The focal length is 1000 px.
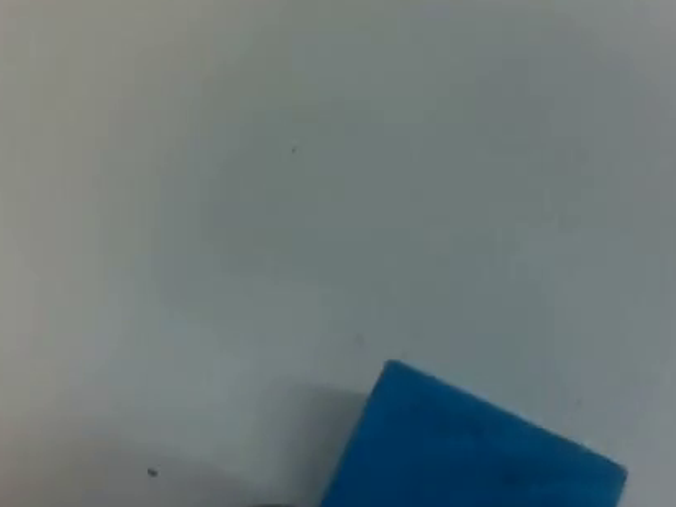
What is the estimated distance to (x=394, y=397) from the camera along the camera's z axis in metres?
0.184

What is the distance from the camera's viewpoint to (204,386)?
0.237m

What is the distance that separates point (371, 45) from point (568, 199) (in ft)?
0.209

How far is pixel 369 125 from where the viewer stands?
0.252 metres

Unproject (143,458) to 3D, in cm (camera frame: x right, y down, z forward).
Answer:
(-4.5, 4.8, 23.3)

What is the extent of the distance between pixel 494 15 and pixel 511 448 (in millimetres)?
123

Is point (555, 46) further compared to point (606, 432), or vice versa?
point (555, 46)

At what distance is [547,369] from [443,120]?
67mm

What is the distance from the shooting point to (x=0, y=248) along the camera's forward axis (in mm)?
253

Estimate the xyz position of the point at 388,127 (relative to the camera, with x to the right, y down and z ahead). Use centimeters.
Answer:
(1.2, -3.1, 25.2)

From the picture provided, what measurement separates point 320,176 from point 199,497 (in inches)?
3.26

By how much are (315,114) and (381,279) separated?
0.047 meters

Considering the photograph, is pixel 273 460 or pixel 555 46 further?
pixel 555 46

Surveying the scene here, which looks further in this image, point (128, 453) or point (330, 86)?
point (330, 86)

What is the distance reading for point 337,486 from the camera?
181 mm

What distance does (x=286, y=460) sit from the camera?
0.230 metres

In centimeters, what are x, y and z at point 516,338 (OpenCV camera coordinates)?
(4.1, 2.0, 23.3)

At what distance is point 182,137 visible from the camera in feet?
0.842

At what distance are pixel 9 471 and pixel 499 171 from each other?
0.450 ft

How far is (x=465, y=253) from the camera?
0.788 ft

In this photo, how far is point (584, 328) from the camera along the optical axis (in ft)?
0.761
